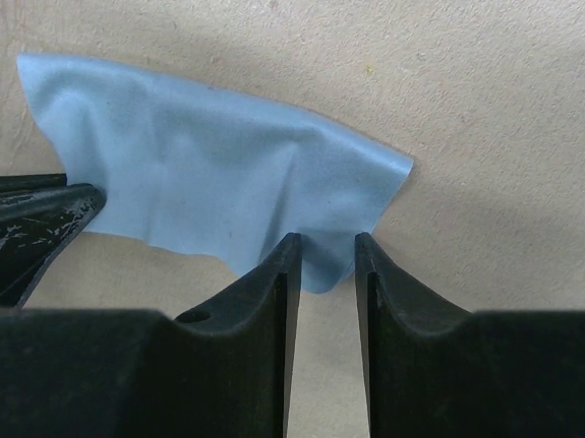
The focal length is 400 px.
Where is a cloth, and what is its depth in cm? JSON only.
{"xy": [203, 184], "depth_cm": 15.1}
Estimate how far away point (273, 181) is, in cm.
14.6
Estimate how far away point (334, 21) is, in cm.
12.7
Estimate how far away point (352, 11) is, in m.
0.125
